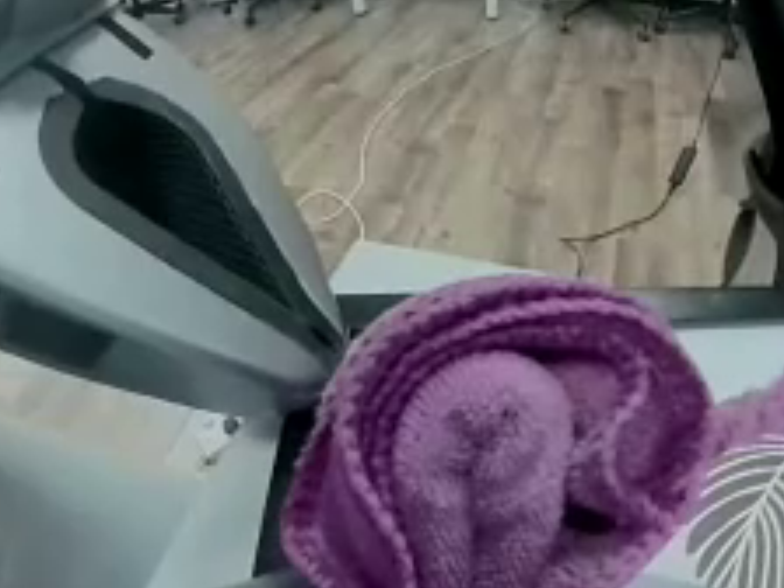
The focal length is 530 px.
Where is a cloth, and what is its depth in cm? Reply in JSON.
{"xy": [495, 463], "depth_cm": 7.9}
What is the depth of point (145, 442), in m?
1.003
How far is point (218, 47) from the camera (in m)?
2.453
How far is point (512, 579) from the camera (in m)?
0.078
